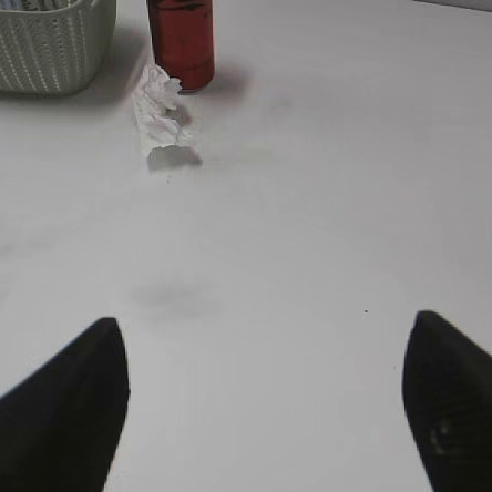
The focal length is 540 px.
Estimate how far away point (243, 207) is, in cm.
43.6
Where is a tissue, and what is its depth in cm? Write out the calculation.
Location: (157, 89)
Opposite edges: (135, 113), (175, 104)
Size in the image = √((175 − 135)² + (113 − 104)²) = 41 px
True size ≈ 3.5 cm
Distance = focal length × true size ÷ size in the image = 540 × 3.5 ÷ 41 = 46.1 cm
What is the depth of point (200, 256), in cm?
40.5
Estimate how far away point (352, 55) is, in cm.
56.2
